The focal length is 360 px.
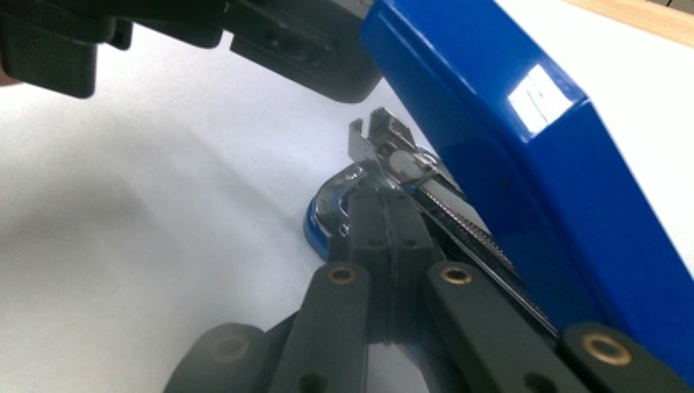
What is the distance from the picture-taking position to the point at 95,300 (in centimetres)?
12.0

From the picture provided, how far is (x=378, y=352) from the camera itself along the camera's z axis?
0.11m

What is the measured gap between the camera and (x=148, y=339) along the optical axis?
11.2cm

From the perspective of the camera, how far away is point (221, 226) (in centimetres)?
13.6

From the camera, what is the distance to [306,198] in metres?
0.14

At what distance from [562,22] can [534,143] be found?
0.707 feet

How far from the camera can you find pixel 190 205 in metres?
0.14

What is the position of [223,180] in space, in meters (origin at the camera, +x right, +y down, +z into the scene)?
(-0.052, -0.006, 0.150)

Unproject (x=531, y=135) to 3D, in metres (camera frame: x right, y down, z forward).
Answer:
(0.033, -0.011, 0.063)

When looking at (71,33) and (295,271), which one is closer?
(71,33)

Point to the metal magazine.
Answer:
[459, 215]

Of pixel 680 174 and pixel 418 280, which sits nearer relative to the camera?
pixel 418 280

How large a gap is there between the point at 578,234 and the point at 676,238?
10.7cm

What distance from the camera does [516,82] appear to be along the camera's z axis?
0.214 ft

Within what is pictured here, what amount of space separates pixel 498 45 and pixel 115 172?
156mm

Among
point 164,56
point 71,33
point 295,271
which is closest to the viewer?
point 71,33

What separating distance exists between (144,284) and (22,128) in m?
0.12

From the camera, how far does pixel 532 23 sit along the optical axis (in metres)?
0.22

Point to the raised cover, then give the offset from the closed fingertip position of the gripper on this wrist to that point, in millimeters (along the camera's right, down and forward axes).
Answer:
[526, 138], offset (23, -17, -50)
